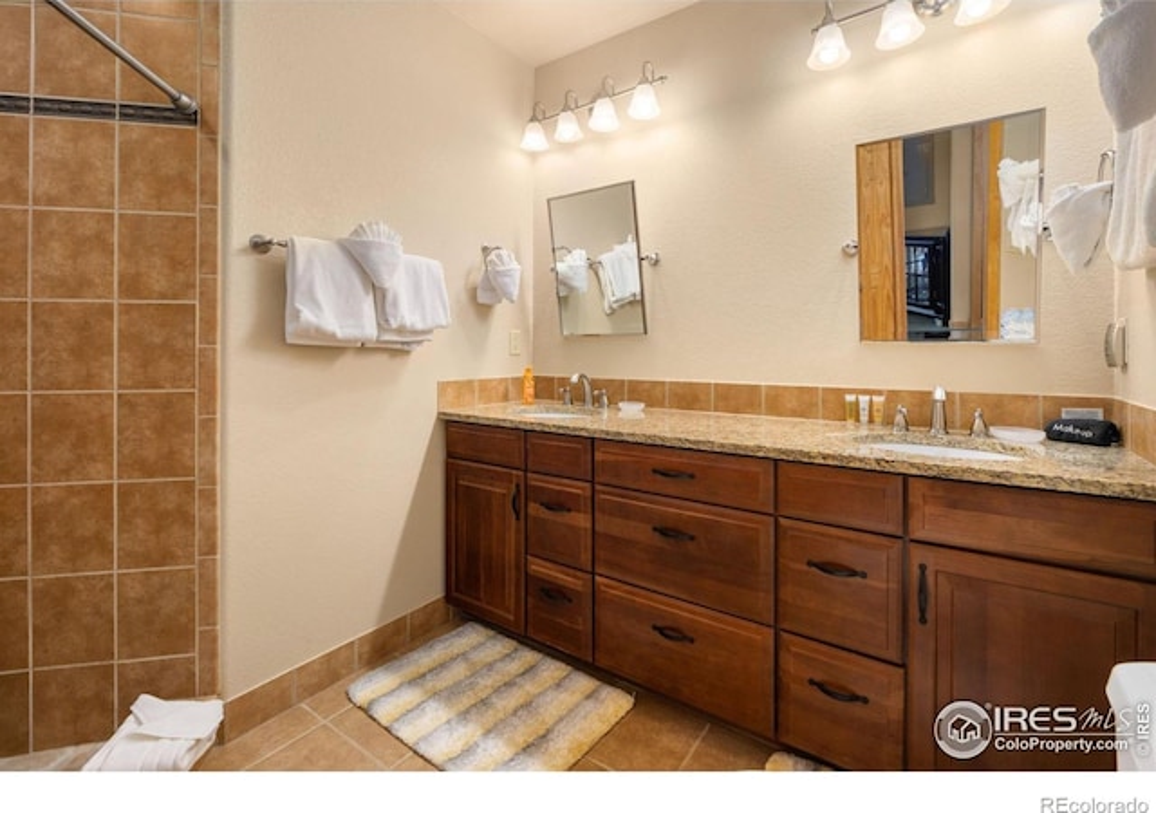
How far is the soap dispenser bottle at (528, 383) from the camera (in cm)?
242.4
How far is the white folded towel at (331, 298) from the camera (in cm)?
161.8
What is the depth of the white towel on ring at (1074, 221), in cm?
130.7
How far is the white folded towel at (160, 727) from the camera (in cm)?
138.0
